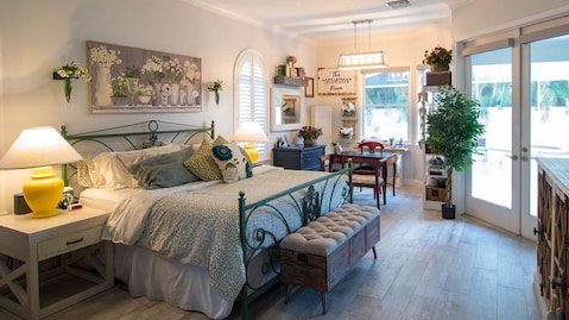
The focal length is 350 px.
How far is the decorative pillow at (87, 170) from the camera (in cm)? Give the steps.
Opposite edges: (89, 157), (89, 187)
Real size: about 28.5 cm
Size in the image = 187 - 157 = 30 px
Distance from the camera = focal length * real size / size in the image = 350 * 28.5 / 30 = 332.5 cm
